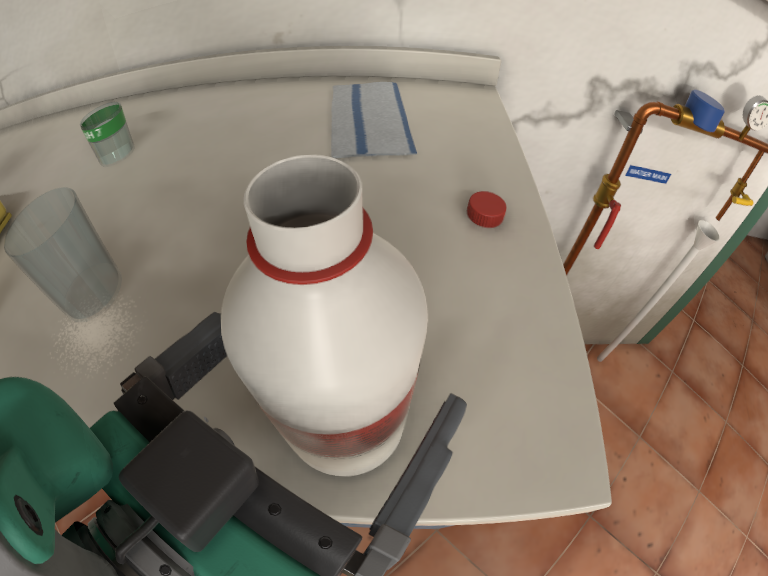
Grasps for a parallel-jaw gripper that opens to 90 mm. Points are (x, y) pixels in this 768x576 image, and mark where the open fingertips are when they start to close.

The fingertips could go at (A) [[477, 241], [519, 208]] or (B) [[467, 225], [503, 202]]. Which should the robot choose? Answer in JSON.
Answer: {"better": "B", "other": "slips"}

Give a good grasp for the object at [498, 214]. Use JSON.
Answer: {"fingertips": [[456, 204], [513, 221]]}

